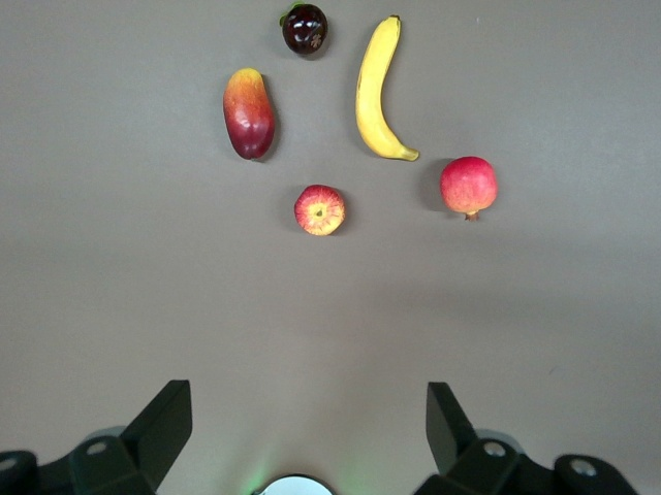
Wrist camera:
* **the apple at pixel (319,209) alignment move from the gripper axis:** Left 10 mm and up 86 mm.
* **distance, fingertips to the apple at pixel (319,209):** 403 mm.
